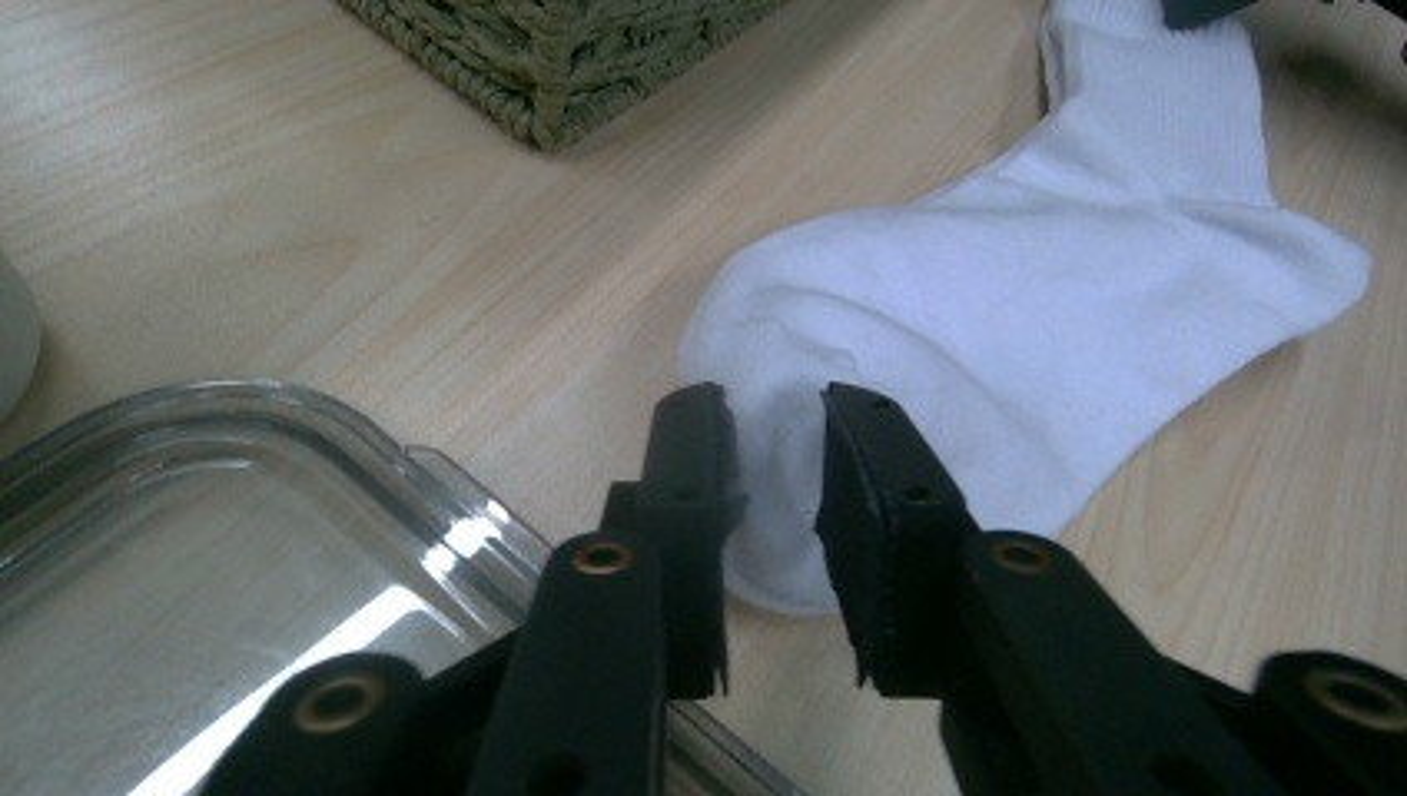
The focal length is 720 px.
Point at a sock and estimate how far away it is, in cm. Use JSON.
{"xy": [1043, 303], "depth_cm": 16.4}
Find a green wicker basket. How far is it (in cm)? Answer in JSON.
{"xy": [555, 61], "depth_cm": 13.8}
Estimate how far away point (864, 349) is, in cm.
12.1
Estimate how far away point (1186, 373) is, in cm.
16.9
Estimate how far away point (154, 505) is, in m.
0.104
